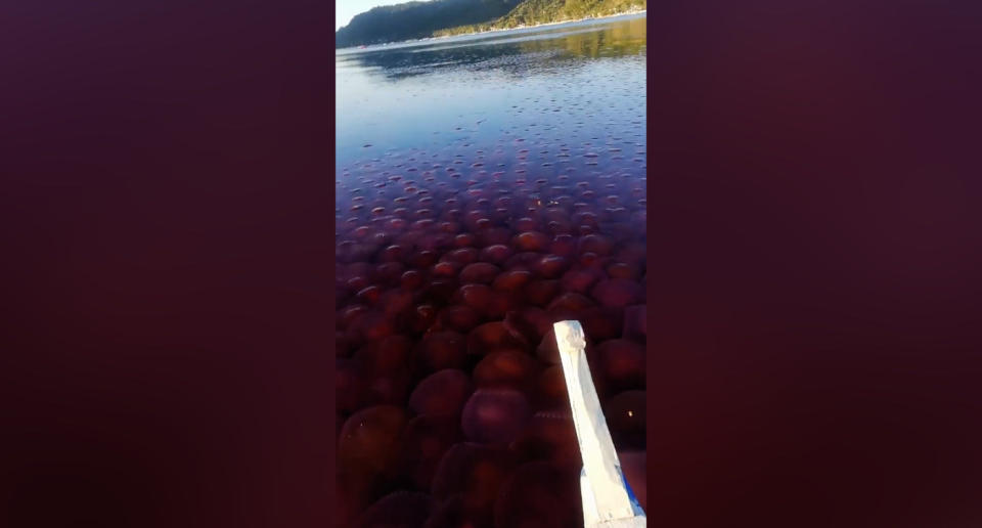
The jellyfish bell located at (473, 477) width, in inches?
12.6
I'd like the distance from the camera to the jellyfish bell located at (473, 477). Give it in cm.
222.5
